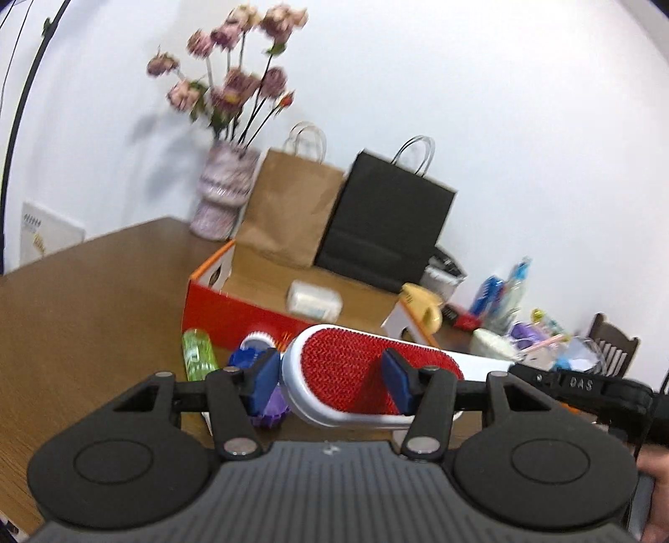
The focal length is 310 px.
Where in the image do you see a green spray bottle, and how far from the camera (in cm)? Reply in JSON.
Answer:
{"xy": [196, 353], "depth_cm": 27.5}

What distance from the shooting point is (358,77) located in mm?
702

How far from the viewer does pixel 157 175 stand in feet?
2.517

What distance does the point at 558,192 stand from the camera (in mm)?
784

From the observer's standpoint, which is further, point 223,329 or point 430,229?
point 430,229

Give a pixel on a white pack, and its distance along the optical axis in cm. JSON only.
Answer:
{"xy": [314, 302], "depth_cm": 50.7}

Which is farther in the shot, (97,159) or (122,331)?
(97,159)

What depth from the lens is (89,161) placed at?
736 mm

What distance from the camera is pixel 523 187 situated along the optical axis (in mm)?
785

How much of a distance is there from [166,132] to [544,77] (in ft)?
3.881

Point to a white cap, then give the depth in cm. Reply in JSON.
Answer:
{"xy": [257, 338], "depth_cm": 32.8}

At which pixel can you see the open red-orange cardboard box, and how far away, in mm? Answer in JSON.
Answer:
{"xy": [250, 319], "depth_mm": 333}

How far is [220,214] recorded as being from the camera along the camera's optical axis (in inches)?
27.82

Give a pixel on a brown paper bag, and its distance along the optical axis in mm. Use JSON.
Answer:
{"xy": [292, 208], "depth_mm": 739}

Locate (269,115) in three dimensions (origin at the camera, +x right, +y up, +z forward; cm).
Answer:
(-16.9, 43.4, 73.2)

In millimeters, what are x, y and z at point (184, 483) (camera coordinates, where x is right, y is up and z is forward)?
(-28, -38, 44)

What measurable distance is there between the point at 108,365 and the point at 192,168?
26.85 inches

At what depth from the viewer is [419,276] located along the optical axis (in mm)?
742

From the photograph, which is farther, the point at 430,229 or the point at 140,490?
the point at 430,229

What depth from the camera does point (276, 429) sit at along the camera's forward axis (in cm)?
26.3

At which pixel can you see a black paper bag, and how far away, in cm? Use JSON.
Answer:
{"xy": [385, 225], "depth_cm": 71.3}

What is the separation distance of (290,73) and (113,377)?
798mm

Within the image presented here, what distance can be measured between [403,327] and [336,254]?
0.275 meters
